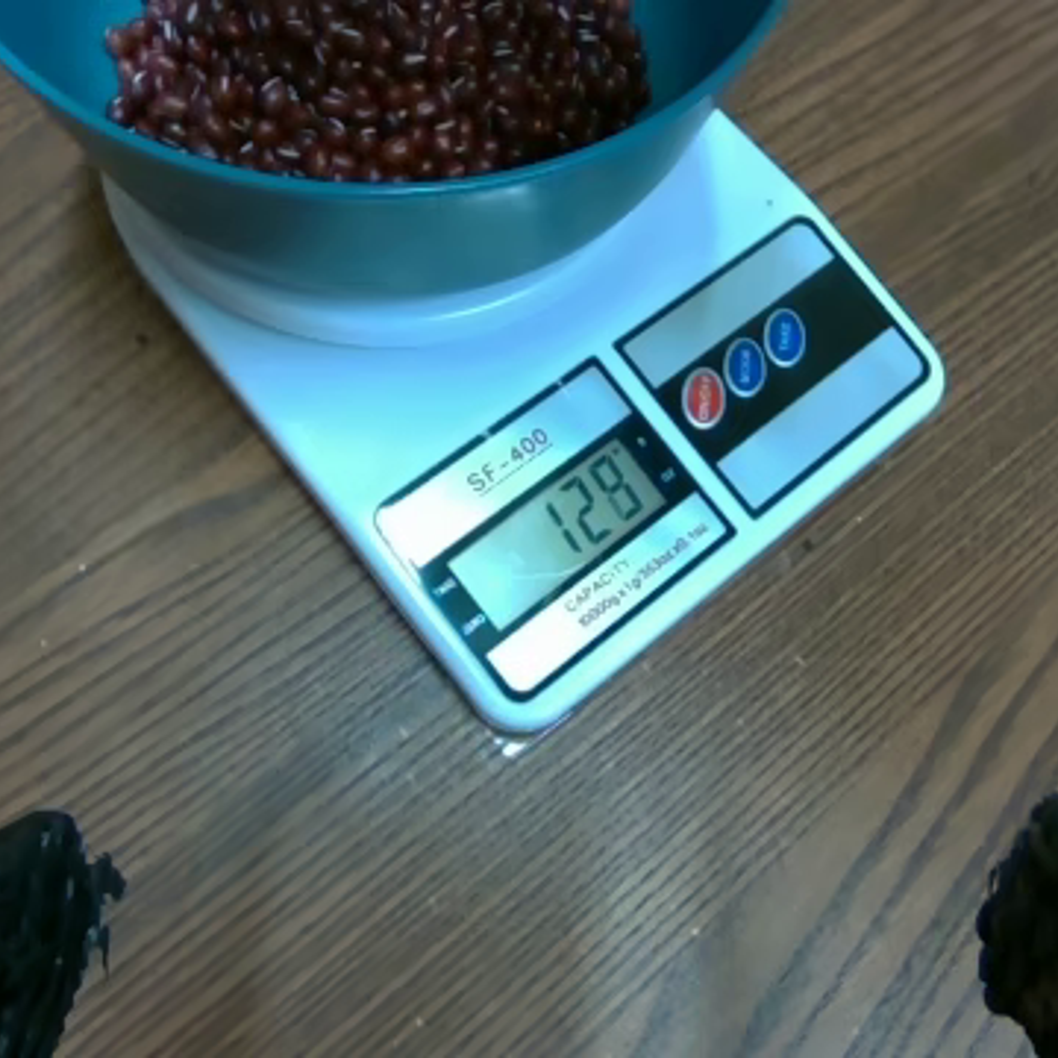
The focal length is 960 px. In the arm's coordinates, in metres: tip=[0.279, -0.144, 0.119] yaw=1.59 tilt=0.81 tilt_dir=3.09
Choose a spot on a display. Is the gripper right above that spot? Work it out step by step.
Display: pixel (589, 509)
Spot straight below the gripper: (513, 873)
Offset right in the image: about 0.015 m
Offset up in the image: about 0.082 m
Image right, in the arm's axes = (cos(yaw), sin(yaw)) = (cos(1.59), sin(1.59)) = (-0.019, 1.000)
Image up, in the arm's axes = (-sin(yaw), cos(yaw)) = (-1.000, -0.019)
Move = offset right * image right + offset up * image up = 0.015 * (-0.019, 1.000) + 0.082 * (-1.000, -0.019) = (-0.082, 0.013) m
Goal = tip + move = (0.279, -0.144) + (-0.082, 0.013) = (0.197, -0.131) m
Distance to move = sqrt((-0.082)^2 + 0.013^2) = 0.083 m
Lined up (within 0.02 m)? 0.083 >= 0.02, so no
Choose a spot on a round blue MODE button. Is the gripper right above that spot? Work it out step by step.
Round blue MODE button: pixel (783, 324)
Spot straight below the gripper: (513, 873)
Offset right in the image: about 0.065 m
Offset up in the image: about 0.134 m
Image right, in the arm's axes = (cos(yaw), sin(yaw)) = (cos(1.59), sin(1.59)) = (-0.019, 1.000)
Image up, in the arm's axes = (-sin(yaw), cos(yaw)) = (-1.000, -0.019)
Move = offset right * image right + offset up * image up = 0.065 * (-0.019, 1.000) + 0.134 * (-1.000, -0.019) = (-0.135, 0.062) m
Goal = tip + move = (0.279, -0.144) + (-0.135, 0.062) = (0.144, -0.082) m
Distance to move = sqrt((-0.135)^2 + 0.062^2) = 0.149 m
Lined up (within 0.02 m)? 0.149 >= 0.02, so no
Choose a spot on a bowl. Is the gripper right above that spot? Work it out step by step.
Bowl: pixel (339, 239)
Spot straight below the gripper: (513, 873)
Offset right in the image: about -0.037 m
Offset up in the image: about 0.106 m
Image right, in the arm's axes = (cos(yaw), sin(yaw)) = (cos(1.59), sin(1.59)) = (-0.019, 1.000)
Image up, in the arm's axes = (-sin(yaw), cos(yaw)) = (-1.000, -0.019)
Move = offset right * image right + offset up * image up = -0.037 * (-0.019, 1.000) + 0.106 * (-1.000, -0.019) = (-0.105, -0.039) m
Goal = tip + move = (0.279, -0.144) + (-0.105, -0.039) = (0.174, -0.183) m
Distance to move = sqrt((-0.105)^2 + (-0.039)^2) = 0.112 m
Lined up (within 0.02 m)? 0.112 >= 0.02, so no
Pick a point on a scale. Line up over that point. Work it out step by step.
Scale: pixel (562, 436)
Spot straight below the gripper: (513, 873)
Offset right in the image: about 0.008 m
Offset up in the image: about 0.099 m
Image right, in the arm's axes = (cos(yaw), sin(yaw)) = (cos(1.59), sin(1.59)) = (-0.019, 1.000)
Image up, in the arm's axes = (-sin(yaw), cos(yaw)) = (-1.000, -0.019)
Move = offset right * image right + offset up * image up = 0.008 * (-0.019, 1.000) + 0.099 * (-1.000, -0.019) = (-0.099, 0.006) m
Goal = tip + move = (0.279, -0.144) + (-0.099, 0.006) = (0.180, -0.138) m
Distance to move = sqrt((-0.099)^2 + 0.006^2) = 0.099 m
Lined up before moving (within 0.02 m)? 0.099 >= 0.02, so no
